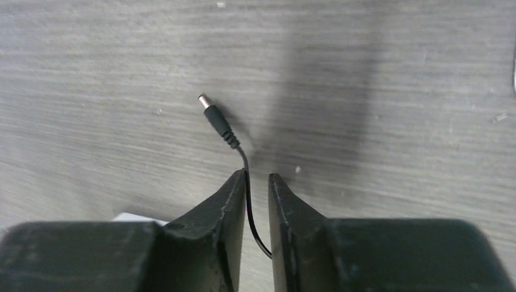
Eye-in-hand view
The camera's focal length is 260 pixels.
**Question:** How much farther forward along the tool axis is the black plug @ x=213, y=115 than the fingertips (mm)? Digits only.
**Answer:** 24

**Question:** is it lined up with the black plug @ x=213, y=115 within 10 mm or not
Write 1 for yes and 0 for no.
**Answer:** 0

